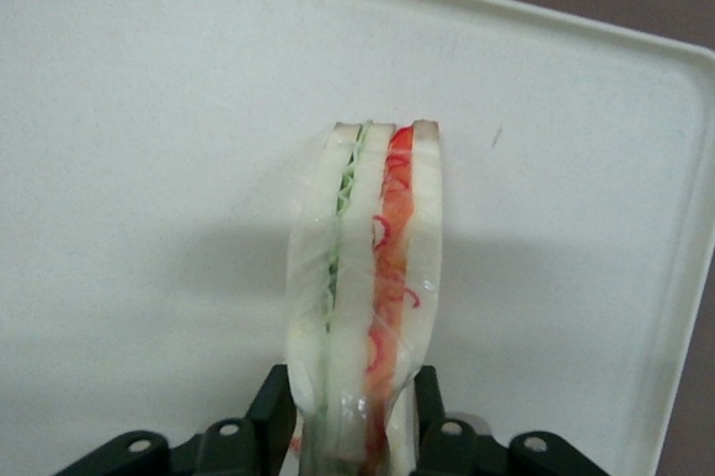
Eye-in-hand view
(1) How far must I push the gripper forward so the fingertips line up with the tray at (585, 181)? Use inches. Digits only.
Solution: 3.0
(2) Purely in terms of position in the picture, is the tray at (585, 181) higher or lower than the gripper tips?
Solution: higher
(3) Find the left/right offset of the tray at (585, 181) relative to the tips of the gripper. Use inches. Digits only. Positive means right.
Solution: 4.1
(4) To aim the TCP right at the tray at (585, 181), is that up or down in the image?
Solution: up
